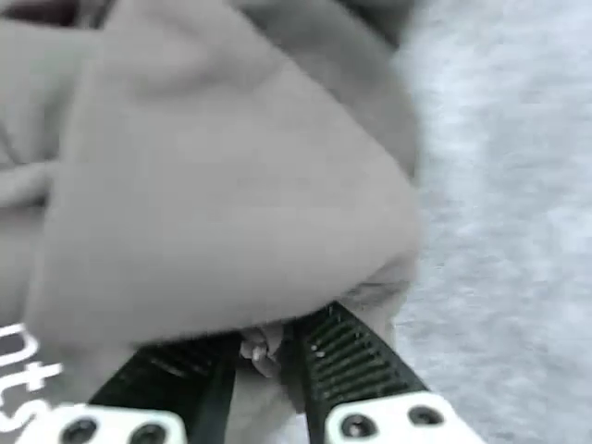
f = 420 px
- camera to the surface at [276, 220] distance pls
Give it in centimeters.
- Approximately 12.4 cm
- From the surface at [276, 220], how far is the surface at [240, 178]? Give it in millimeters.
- Approximately 16 mm
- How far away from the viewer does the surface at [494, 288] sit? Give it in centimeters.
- Approximately 14.8 cm
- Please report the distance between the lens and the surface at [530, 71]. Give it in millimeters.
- Approximately 130 mm
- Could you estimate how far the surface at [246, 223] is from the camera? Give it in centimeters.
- Approximately 12.1 cm
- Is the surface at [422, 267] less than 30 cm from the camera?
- Yes
